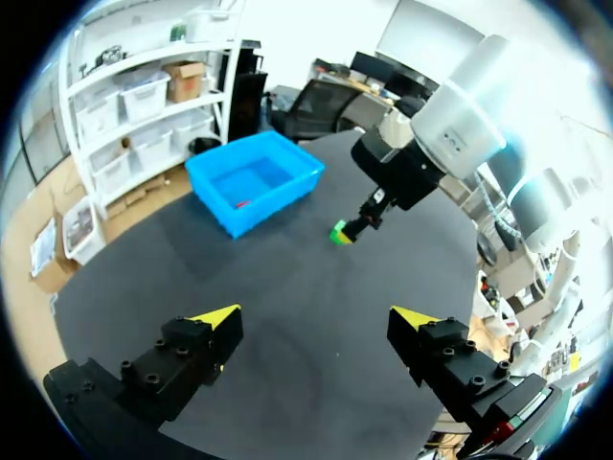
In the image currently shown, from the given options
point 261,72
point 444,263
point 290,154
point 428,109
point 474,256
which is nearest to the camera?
point 428,109

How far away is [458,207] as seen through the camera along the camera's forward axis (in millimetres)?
706

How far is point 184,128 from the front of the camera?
3.394 ft

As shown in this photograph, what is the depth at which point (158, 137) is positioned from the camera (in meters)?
0.916

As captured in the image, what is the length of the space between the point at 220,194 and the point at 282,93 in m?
1.868

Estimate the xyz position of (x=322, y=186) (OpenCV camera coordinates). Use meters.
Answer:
(0.017, -0.116, 0.478)

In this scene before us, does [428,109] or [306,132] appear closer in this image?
[428,109]

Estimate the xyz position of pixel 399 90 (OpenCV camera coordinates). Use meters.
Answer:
(1.193, -2.031, 2.135)

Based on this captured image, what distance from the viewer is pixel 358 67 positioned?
219.6cm

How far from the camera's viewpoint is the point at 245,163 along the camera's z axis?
42.9cm

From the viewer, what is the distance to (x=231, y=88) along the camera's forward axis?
1.059m

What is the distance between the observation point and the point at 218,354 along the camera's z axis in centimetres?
7.8

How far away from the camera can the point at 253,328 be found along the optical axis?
0.818ft

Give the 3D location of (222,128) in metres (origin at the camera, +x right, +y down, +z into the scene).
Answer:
(-0.717, -0.818, 1.294)

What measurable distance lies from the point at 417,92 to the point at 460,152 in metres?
2.959

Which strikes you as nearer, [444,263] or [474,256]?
[444,263]

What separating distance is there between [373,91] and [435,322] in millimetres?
2899

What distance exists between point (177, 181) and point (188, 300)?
139.4 centimetres

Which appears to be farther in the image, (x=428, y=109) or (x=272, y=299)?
(x=272, y=299)

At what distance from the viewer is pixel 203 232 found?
0.309 metres

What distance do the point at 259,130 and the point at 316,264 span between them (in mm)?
1844

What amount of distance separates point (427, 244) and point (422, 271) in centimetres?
9.9

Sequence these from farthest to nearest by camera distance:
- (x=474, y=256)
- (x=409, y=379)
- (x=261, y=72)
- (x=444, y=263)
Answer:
1. (x=261, y=72)
2. (x=474, y=256)
3. (x=444, y=263)
4. (x=409, y=379)
